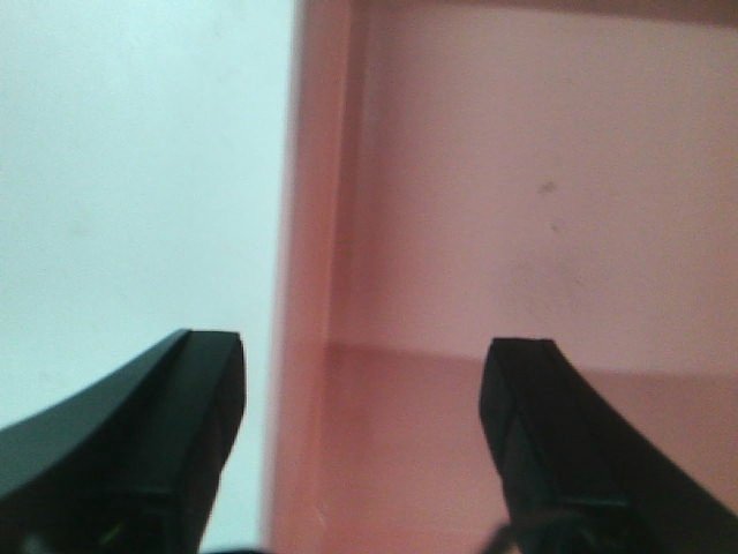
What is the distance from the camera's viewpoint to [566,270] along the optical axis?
0.276 metres

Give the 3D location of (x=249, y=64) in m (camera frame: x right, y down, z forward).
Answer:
(-0.050, -0.088, 0.268)

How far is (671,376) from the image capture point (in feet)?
0.897

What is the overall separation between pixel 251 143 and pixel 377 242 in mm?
77

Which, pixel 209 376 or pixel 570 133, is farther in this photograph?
pixel 570 133

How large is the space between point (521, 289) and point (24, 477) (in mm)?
244

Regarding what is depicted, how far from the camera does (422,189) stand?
0.272 metres

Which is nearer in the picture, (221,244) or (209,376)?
(209,376)

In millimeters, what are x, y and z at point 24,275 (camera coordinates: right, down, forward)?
(-162, 12, 282)

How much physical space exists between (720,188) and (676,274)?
0.043 m

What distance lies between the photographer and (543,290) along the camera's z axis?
277mm

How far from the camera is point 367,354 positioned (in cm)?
28.4

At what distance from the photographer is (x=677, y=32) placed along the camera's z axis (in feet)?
0.838

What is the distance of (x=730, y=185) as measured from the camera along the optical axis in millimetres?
261

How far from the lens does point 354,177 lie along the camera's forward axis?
0.271m

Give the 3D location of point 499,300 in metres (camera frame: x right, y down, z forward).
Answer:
(0.070, 0.024, 0.278)

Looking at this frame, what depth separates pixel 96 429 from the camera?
7.7cm

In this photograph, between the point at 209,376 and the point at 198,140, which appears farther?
the point at 198,140

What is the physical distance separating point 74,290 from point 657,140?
0.287 metres

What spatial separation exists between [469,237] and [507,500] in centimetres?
18.5

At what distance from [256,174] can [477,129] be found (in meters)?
0.107
